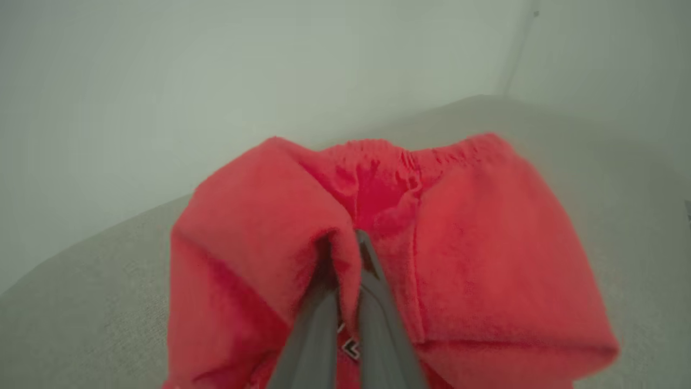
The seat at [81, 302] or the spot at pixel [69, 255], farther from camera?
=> The spot at pixel [69, 255], by depth.
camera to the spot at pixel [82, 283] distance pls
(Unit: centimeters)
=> The camera is 20.2 centimeters from the spot at pixel [82, 283].
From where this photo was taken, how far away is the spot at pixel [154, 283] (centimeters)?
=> It's roughly 19.7 centimeters from the lens.
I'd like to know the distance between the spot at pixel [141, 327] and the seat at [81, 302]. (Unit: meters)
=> About 0.064 meters.
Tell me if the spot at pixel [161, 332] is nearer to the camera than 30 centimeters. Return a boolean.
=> True
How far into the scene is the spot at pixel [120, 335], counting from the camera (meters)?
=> 0.169 meters.
